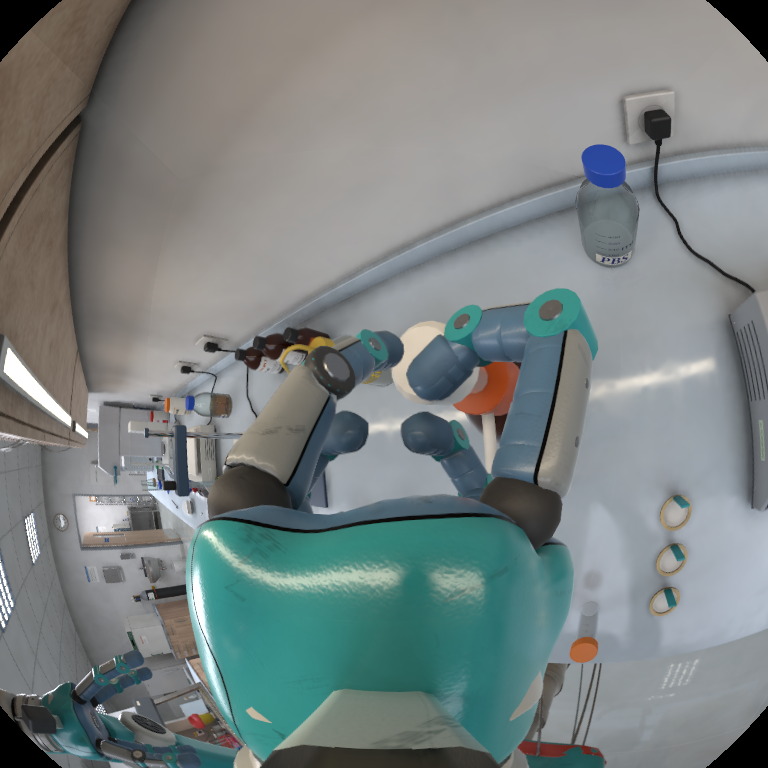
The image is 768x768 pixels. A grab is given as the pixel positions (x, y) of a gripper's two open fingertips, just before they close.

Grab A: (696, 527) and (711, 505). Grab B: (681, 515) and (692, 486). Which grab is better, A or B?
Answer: B

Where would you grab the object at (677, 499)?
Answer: [[679, 514], [694, 491]]

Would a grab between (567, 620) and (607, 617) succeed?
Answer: No

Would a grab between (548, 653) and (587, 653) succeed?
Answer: No

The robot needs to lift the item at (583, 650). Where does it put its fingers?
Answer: [[565, 639], [606, 637]]

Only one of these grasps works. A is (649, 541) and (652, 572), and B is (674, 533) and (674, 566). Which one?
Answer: B

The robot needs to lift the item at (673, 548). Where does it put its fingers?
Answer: [[654, 587], [689, 538]]

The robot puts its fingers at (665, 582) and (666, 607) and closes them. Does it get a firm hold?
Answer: Yes

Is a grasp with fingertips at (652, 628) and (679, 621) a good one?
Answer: No

